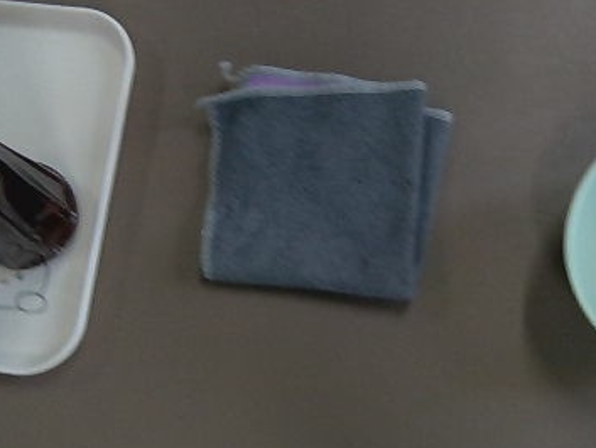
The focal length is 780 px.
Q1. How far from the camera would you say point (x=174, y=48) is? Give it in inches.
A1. 19.1 inches

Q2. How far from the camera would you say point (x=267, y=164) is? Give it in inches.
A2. 17.9 inches

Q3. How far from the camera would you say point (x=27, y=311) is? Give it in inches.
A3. 18.4 inches

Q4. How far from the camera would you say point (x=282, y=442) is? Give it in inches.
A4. 17.0 inches

